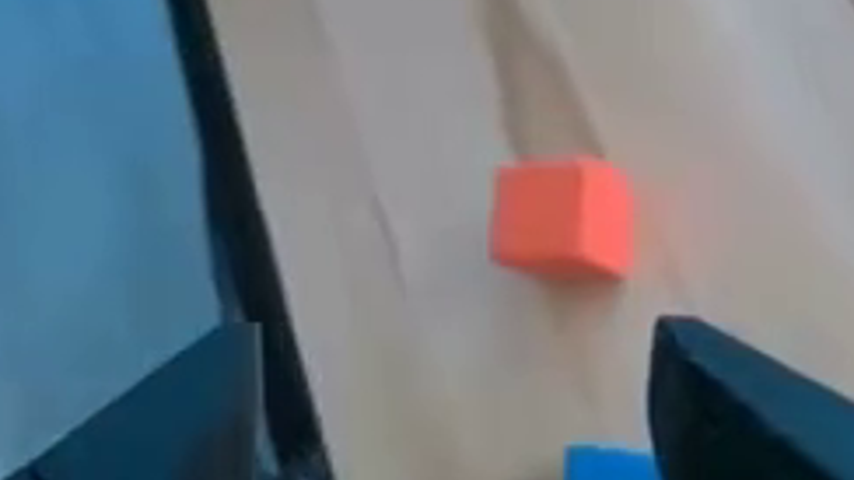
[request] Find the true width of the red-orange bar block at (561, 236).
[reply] 41 mm.
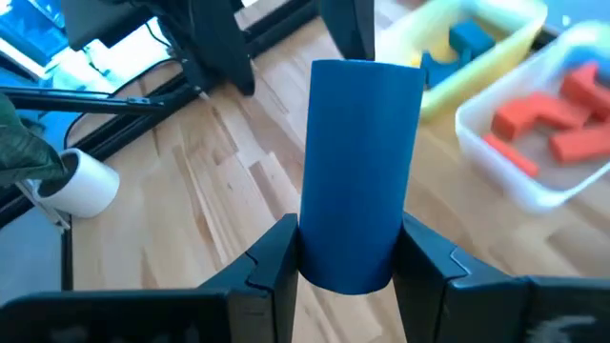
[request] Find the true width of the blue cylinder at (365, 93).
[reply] 29 mm.
